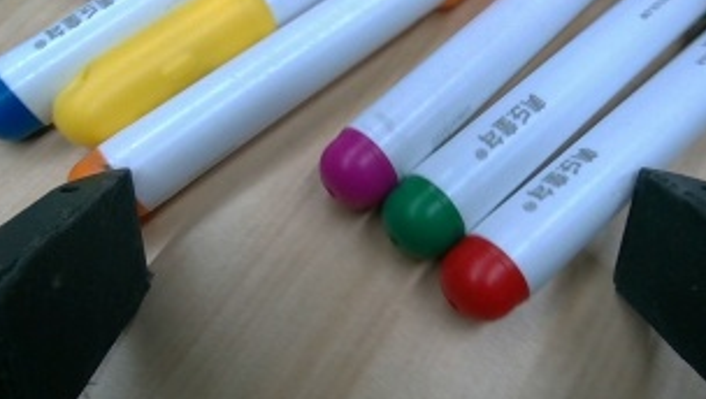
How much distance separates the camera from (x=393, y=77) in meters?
0.114

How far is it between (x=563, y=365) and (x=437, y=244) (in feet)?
0.103

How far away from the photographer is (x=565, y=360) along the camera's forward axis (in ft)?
0.297

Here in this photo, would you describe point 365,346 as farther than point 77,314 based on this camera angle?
Yes

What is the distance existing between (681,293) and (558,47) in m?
0.065

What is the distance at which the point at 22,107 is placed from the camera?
0.322 ft

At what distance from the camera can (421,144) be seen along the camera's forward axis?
0.095 m

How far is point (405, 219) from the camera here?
9.0cm

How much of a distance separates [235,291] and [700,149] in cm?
10.1

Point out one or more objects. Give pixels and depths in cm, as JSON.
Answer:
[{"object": "markers", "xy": [546, 100], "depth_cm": 9.7}]

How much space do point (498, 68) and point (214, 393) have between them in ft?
0.269

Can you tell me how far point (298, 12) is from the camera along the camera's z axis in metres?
0.109

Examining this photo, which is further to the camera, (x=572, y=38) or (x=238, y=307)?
(x=572, y=38)

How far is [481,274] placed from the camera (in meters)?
0.084

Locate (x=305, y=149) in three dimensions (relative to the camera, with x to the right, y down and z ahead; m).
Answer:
(-0.010, -0.010, 0.106)

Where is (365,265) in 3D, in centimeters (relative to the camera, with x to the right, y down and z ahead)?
(0.2, 1.3, 9.7)

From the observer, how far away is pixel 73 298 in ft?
0.209

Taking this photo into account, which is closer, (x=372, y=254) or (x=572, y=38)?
(x=372, y=254)
